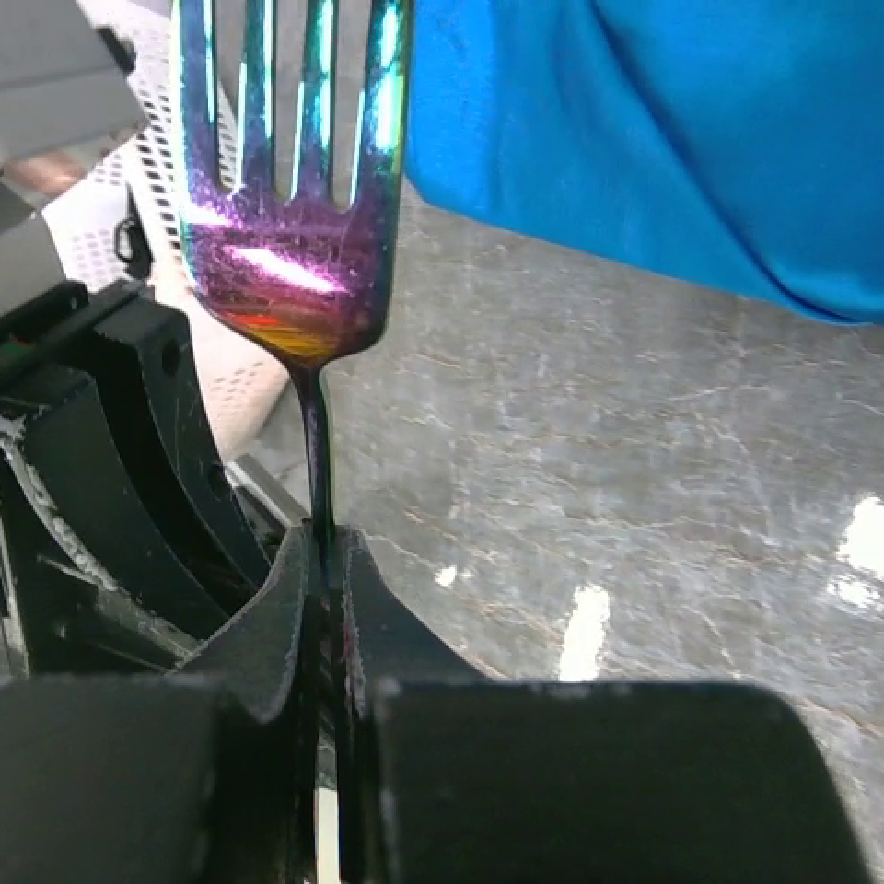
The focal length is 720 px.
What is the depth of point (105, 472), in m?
0.14
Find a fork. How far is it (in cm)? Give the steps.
Location: (291, 267)
Endpoints: (196, 292), (389, 292)
Size in the image = 389 − 196 = 193 px
Real size ≈ 3.0 cm
Depth = focal length × real size ÷ size in the image = 720 × 3.0 ÷ 193 = 11.2 cm
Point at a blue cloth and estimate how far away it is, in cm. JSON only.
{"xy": [737, 146], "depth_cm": 20.2}
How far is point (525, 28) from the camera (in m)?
0.25
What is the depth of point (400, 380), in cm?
39.7
